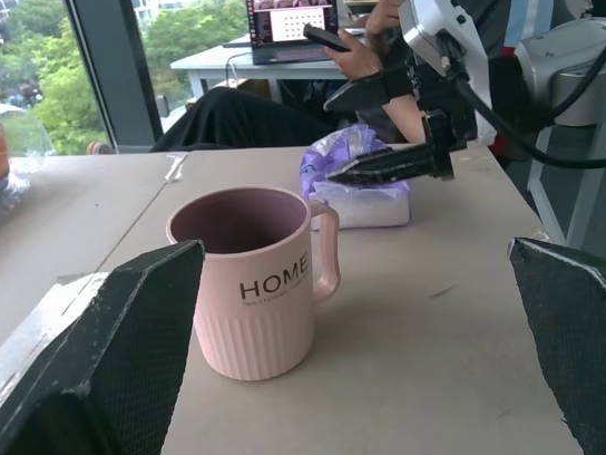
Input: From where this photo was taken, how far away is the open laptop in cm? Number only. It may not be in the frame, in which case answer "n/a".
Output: 103.8
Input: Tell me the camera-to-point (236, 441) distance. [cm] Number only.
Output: 23.6
